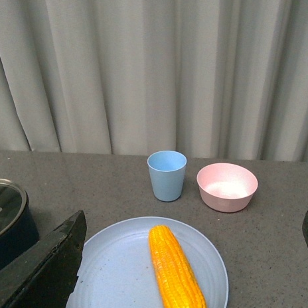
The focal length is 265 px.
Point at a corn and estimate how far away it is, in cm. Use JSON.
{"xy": [175, 270], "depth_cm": 34.4}
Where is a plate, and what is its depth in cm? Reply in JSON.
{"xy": [115, 275], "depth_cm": 39.2}
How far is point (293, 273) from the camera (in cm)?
39.6
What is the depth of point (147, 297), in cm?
36.2
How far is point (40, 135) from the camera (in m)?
0.702
